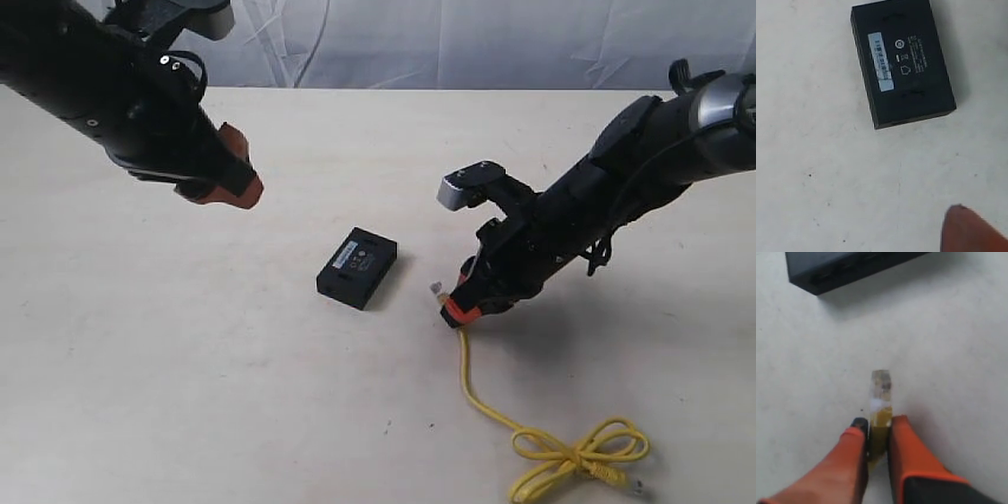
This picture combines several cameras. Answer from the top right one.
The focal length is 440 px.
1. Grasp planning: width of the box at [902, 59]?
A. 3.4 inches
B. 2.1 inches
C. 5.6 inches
B.
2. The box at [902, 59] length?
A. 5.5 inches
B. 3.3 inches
B.
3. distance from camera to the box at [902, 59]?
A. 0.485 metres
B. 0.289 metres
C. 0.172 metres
B.
